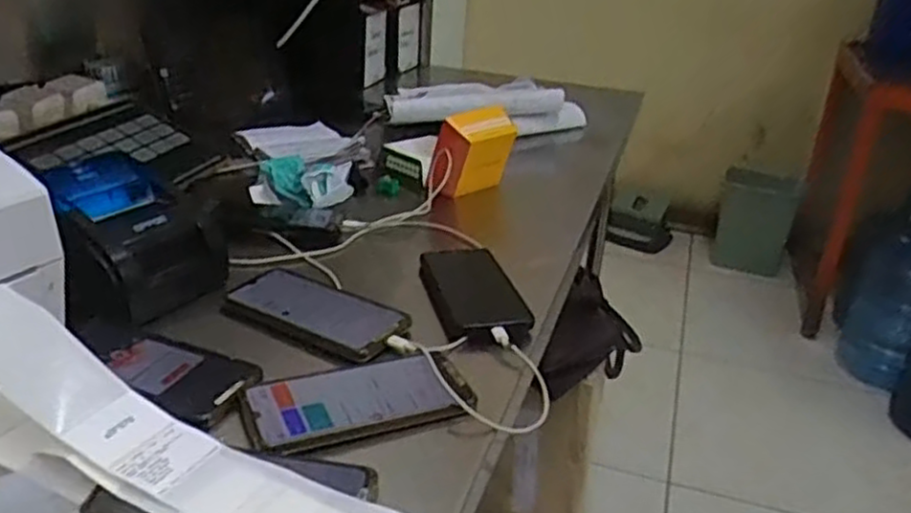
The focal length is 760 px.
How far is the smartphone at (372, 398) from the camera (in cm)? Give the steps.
Edges: (242, 425), (468, 382)
Physical size across the view ≈ 17.6 cm
Size in pixels = √((468 - 242)² + (425 - 382)²) = 230 px
Depth = focal length × physical size / size in pixels = 760 × 17.6 / 230 = 58.2 cm
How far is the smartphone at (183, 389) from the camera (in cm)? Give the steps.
Edges: (103, 359), (234, 398)
Physical size across the view ≈ 10.8 cm
Size in pixels = √((234 - 103)² + (398 - 359)²) = 137 px
Depth = focal length × physical size / size in pixels = 760 × 10.8 / 137 = 59.9 cm
